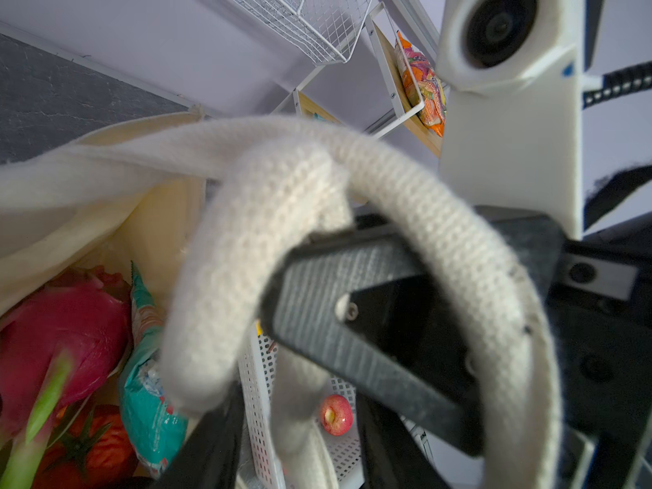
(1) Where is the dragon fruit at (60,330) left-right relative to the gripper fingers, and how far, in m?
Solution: left: 0.173 metres
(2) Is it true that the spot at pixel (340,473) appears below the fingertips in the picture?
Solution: yes
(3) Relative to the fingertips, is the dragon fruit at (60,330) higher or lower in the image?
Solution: higher
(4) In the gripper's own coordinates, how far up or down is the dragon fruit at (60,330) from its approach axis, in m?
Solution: down: 0.059 metres
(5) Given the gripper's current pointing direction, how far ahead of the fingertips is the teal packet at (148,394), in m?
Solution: 0.072 metres
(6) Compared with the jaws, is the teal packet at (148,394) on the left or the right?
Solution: left
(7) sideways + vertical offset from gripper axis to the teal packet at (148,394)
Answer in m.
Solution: left: 0.105 metres / down: 0.095 metres
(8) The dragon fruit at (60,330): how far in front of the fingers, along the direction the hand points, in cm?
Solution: 9.5 centimetres
